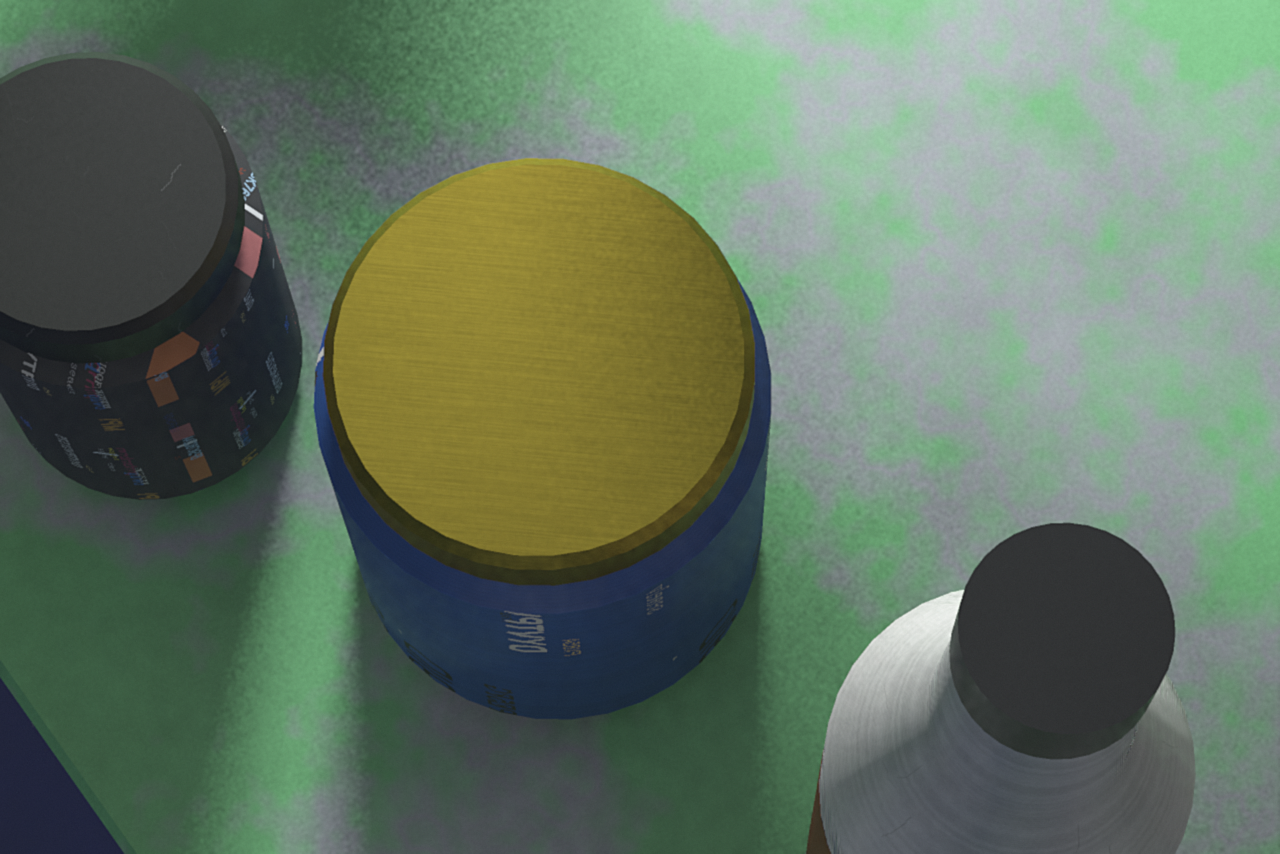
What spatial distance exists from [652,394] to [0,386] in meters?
0.141

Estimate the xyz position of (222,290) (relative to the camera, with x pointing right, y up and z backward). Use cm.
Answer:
(-7.7, 2.5, -68.2)

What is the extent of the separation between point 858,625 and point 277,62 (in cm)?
17.2

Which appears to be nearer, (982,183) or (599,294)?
(599,294)

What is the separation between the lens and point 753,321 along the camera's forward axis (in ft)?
2.196

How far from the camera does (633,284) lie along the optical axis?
65.2cm

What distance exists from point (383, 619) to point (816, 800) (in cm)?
13.1

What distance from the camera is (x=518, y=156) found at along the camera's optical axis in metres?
0.780

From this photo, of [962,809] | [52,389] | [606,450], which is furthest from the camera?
[52,389]

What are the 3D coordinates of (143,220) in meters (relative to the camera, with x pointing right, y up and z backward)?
(-0.089, 0.037, -0.668)

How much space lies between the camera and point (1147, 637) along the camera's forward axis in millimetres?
511

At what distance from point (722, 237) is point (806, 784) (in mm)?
117

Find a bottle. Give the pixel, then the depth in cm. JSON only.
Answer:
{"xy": [1016, 714], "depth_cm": 50.8}

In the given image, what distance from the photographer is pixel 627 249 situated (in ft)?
2.144

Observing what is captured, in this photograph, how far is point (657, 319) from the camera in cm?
65.0

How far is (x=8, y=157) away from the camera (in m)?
0.672

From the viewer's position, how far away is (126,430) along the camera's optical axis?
0.706m

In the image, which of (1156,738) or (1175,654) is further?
(1175,654)
